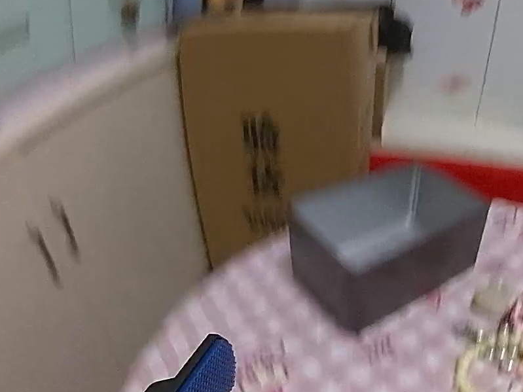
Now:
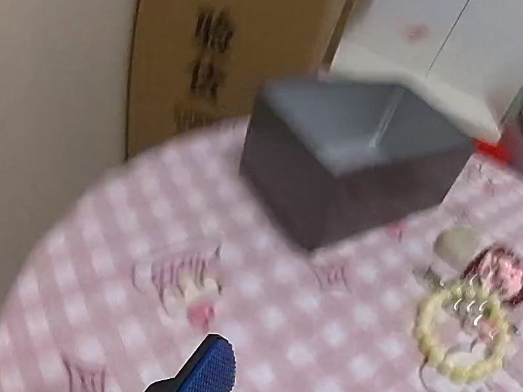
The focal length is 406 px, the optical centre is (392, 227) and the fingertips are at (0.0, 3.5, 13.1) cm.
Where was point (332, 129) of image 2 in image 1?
[358, 227]
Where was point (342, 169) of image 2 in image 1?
[361, 267]
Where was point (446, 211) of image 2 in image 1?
[480, 269]
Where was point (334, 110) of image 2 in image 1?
[363, 205]
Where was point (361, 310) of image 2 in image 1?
[405, 373]
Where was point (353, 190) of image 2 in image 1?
[391, 272]
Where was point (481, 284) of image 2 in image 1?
[514, 331]
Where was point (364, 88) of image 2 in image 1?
[393, 170]
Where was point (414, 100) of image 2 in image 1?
[435, 173]
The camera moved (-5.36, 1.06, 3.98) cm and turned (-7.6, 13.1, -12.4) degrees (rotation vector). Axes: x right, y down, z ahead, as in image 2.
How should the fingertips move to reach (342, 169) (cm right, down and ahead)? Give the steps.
Match in image 1: (361, 267)
Lens distortion: small
Corrected for the turn = (361, 267) rotated by (7.6, -13.1, 12.4) degrees = (263, 196)
Shift in x = 263 - 342 = -79 px
Pixels from centre = 263 - 392 = -129 px
Depth = (focal length * move right - pixels from centre * move ahead) / shift = (406 * (-5.36) - (-129) * 3.98) / (-79) = (-2176.16 - (-513.42)) / (-79) = -1662.74 / (-79) = 21.0 cm
Right of the camera = (x - centre x) * depth / focal length = (342 - 392) * 21.0 / 406 = -2.6 cm
Down from the camera = (y - centre y) * depth / focal length = (169 - 227) * 21.0 / 406 = -3.0 cm
Offset = (right, down, depth) - fingertips = (-2.6, -3.0, 21.0) - (0.0, 3.5, 13.1) = (-2.6, -6.5, 7.9) cm
Between the fingers? no
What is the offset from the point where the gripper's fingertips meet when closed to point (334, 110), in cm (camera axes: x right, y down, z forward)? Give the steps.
Match in image 1: (363, 205)
Lens distortion: small
Corrected for the turn = (363, 205) rotated by (7.6, -13.1, 12.4) degrees = (278, 132)
Shift in x = 278 - 334 = -56 px
Pixels from centre = 278 - 392 = -114 px
Depth = (focal length * move right - pixels from centre * move ahead) / shift = (406 * (-5.36) - (-114) * 3.98) / (-56) = (-2176.16 - (-453.72)) / (-56) = -1722.44 / (-56) = 30.8 cm
Right of the camera: about -4.6 cm
Down from the camera: about -9.2 cm
Offset = (right, down, depth) - fingertips = (-4.6, -9.2, 30.8) - (0.0, 3.5, 13.1) = (-4.6, -12.7, 17.7) cm
Between the fingers? no
